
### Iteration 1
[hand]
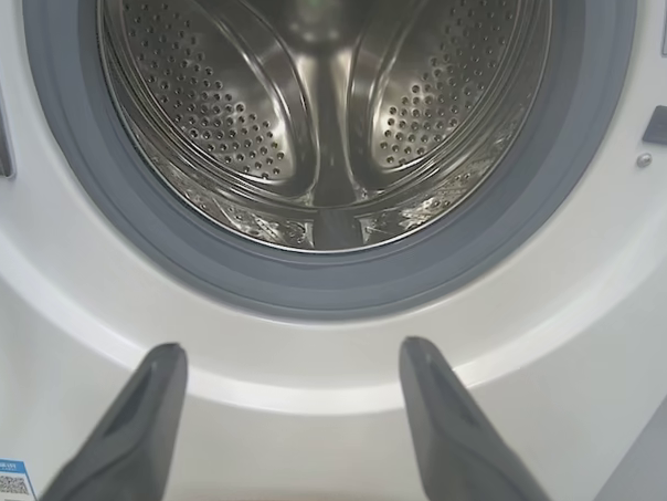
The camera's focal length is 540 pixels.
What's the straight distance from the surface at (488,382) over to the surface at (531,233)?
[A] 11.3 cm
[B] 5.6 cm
A
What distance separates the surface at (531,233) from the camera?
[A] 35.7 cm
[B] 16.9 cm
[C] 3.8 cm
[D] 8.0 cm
A

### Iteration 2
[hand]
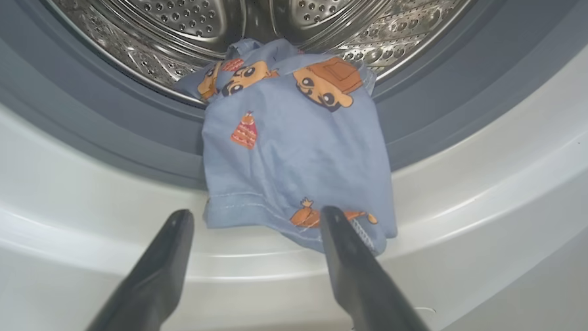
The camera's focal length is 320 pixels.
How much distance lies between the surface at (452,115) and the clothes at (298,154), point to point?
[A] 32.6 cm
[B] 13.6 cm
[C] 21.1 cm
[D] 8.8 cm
D
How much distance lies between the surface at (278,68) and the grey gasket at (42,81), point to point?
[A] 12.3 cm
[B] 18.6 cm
A
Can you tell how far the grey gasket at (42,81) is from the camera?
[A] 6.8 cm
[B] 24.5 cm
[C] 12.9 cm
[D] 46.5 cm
C

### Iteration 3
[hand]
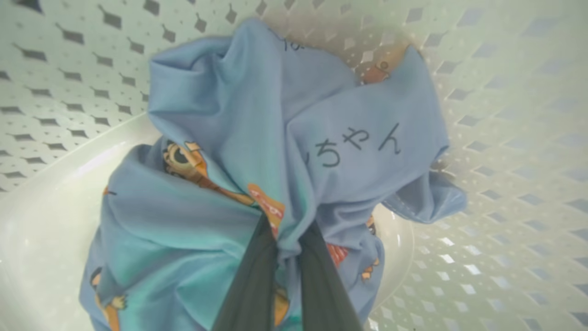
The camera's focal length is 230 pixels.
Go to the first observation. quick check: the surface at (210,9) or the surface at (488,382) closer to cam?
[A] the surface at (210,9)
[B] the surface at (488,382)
B

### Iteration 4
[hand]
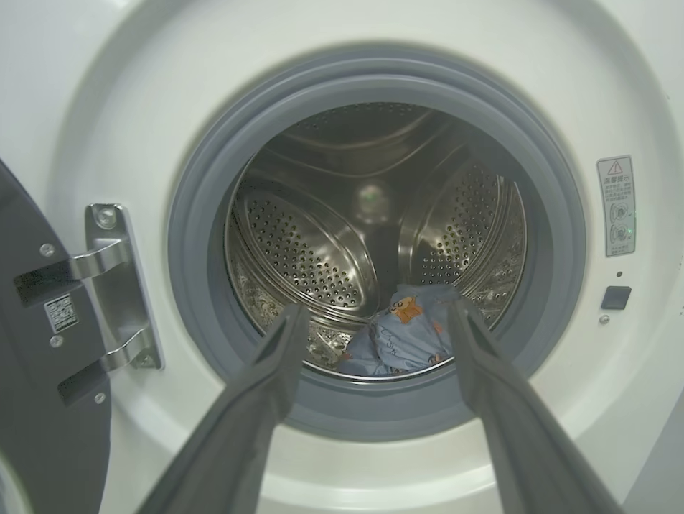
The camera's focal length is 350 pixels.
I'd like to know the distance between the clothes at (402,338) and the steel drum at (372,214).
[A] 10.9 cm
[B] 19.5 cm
B
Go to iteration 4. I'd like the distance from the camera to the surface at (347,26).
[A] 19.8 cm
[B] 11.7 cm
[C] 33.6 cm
A
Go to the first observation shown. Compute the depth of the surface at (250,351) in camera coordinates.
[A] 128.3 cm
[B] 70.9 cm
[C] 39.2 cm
C
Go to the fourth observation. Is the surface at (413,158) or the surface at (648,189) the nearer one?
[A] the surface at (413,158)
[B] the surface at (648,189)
B
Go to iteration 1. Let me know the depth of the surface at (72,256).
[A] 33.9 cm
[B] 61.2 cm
A
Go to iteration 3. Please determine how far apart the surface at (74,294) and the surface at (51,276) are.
1.6 cm
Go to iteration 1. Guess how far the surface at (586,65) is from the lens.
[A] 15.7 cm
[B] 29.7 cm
B
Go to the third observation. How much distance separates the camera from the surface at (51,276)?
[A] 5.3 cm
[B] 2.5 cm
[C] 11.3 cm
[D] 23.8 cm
C
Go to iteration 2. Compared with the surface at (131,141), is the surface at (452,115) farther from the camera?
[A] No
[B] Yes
B
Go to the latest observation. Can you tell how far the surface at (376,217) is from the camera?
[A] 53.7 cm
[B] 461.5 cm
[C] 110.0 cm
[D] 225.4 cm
A
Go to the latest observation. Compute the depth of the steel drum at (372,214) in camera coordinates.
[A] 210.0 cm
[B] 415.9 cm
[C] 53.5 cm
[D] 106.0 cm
C
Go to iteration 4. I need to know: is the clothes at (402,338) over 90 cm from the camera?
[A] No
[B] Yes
A
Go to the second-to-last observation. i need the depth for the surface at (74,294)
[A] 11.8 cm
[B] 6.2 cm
A
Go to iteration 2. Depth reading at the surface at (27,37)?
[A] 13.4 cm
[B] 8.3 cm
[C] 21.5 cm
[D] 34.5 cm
A
